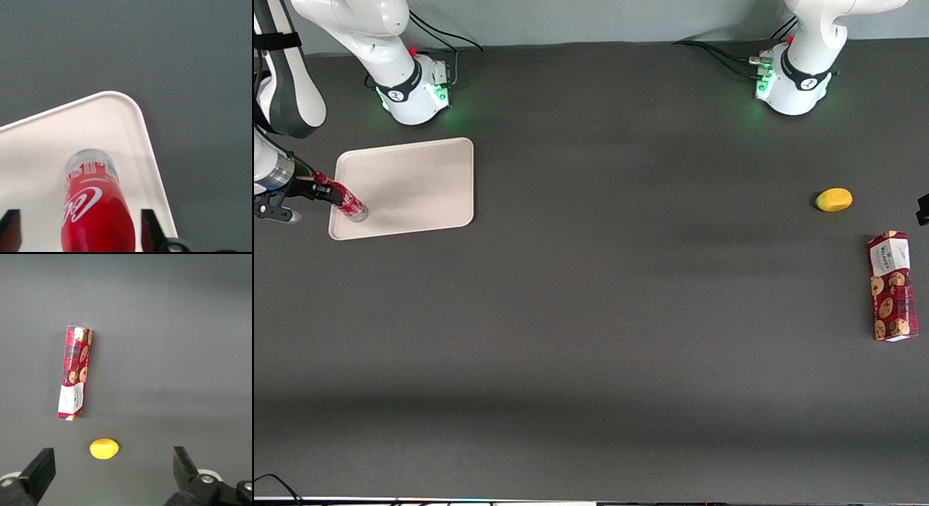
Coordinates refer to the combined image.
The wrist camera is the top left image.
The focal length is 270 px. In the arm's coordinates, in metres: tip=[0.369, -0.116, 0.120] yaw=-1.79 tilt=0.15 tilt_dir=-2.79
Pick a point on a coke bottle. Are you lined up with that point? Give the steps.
Coke bottle: at (96, 234)
Where the gripper would land: (77, 219)
Offset right in the picture ≈ 0.010 m
Offset up in the picture ≈ 0.001 m
Picture right, in the arm's axes = (cos(yaw), sin(yaw)) = (cos(-1.79), sin(-1.79)) = (-0.217, -0.976)
Picture up, in the arm's axes = (-sin(yaw), cos(yaw)) = (0.976, -0.217)
Move = offset right * picture right + offset up * picture up = 0.010 * (-0.217, -0.976) + 0.001 * (0.976, -0.217) = (-0.001, -0.010) m
New position = tip + move = (0.369, -0.116) + (-0.001, -0.010) = (0.368, -0.126) m
Length of the move = sqrt((-0.001)^2 + (-0.010)^2) = 0.010 m
Lined up (within 0.02 m)? 0.010 < 0.02, so yes
